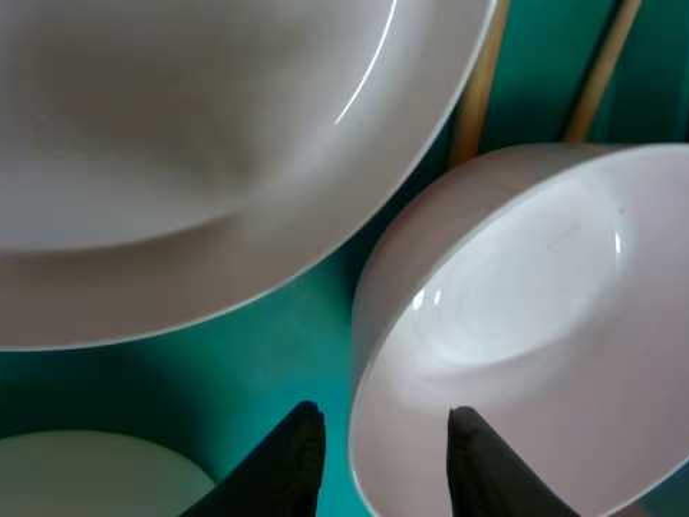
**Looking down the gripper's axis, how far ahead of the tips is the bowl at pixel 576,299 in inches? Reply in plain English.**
Roughly 2.5 inches ahead of the tips.

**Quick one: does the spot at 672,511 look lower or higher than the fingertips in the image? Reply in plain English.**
In the image, the spot at 672,511 appears lower than the fingertips.

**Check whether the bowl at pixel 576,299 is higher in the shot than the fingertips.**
Yes.

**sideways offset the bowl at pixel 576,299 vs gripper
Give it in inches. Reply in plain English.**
Close to 2.5 inches to the right.

